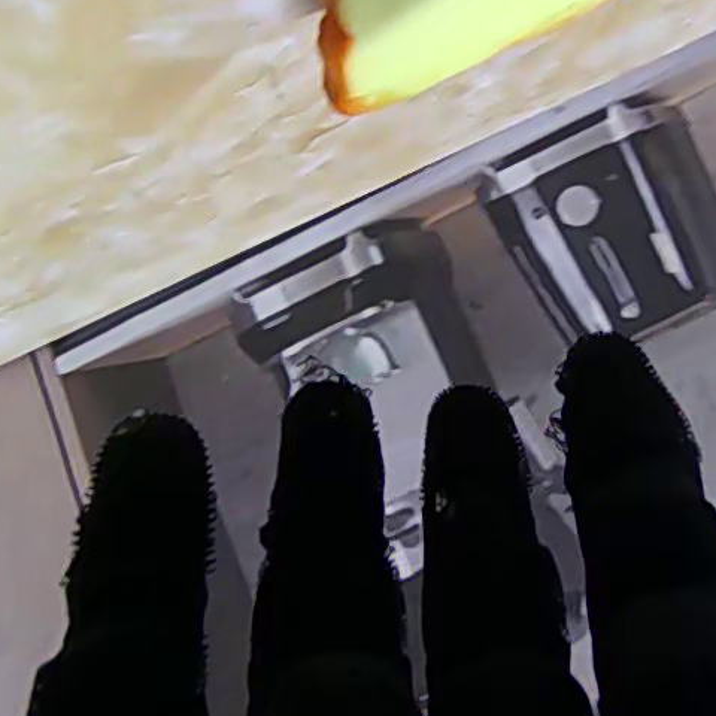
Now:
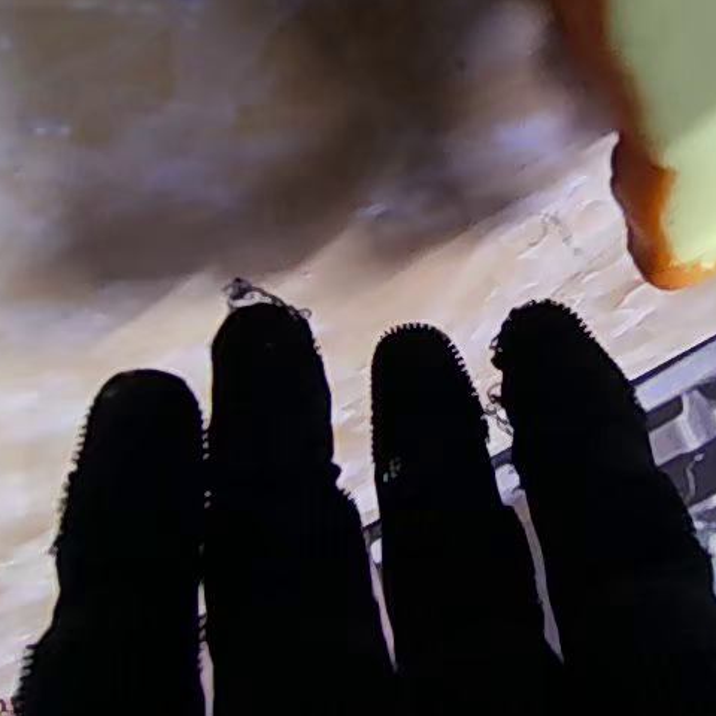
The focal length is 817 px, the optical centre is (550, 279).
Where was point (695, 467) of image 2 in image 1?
[353, 289]
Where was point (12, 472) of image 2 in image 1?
out of view
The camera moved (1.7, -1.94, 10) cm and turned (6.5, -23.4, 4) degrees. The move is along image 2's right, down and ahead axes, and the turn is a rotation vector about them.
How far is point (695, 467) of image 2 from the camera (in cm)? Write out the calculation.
Same point in image 1: (353, 289)
Lens distortion: small
Without the rotation = (353, 289) rotated by (-6.5, 23.4, -4) degrees = (696, 385)
Shift in y = 385 - 467 = -82 px
Pixels from centre = 385 - 279 = 106 px
Depth = (focal length · move down - pixels from centre · move ahead) / shift = (817 · (-1.94) - 106 · 10) / (-82) = (-1584.98 - 1060) / (-82) = -2644.98 / (-82) = 32.3 cm
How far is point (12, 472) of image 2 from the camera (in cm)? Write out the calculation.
Same point in image 1: out of view, so can't triangulate
Depth ≈ 19.6 cm
